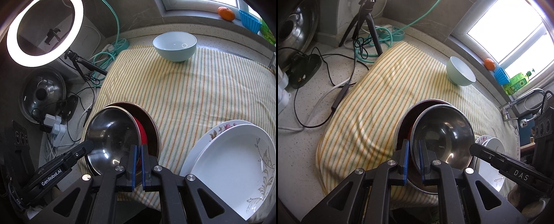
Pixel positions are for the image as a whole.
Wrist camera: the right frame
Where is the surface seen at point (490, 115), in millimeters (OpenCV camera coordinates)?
(316, 3, 357)

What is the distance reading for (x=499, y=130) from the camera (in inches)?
13.91

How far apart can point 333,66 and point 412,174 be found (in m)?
0.33

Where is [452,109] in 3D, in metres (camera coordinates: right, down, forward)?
(0.059, -0.007, 0.155)

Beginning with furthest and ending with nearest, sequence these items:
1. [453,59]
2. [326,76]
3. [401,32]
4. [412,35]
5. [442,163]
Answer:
[412,35], [401,32], [453,59], [326,76], [442,163]

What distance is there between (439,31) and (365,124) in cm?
49.3

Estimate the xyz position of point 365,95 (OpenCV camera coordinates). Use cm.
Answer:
(-9.7, -3.8, 19.8)

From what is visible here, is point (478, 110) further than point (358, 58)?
Yes

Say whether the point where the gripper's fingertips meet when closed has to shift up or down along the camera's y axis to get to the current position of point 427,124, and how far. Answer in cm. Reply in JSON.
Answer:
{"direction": "up", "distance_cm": 2.0}

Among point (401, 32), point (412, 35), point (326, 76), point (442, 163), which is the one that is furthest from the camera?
point (412, 35)

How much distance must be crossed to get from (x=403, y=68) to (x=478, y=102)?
0.29m

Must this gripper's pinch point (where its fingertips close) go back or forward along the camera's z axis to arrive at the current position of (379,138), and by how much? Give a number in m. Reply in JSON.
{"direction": "forward", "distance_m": 0.048}

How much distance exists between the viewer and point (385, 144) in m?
0.18

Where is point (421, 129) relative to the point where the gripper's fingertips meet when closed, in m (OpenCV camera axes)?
(0.011, -0.013, 0.021)

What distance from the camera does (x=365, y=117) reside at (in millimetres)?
182

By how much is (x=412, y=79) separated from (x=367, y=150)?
194 millimetres

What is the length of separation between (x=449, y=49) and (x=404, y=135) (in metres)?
0.48

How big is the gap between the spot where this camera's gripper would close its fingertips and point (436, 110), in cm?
5.5

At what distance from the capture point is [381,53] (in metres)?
0.26

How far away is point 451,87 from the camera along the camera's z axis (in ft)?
1.00

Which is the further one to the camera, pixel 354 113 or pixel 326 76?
pixel 326 76

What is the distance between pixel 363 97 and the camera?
194 mm

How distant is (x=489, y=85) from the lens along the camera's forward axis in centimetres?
48.5

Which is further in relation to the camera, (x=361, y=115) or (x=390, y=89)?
(x=390, y=89)

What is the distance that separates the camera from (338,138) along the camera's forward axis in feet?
0.49

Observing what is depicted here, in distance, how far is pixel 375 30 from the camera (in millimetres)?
203

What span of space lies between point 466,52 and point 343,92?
0.54m
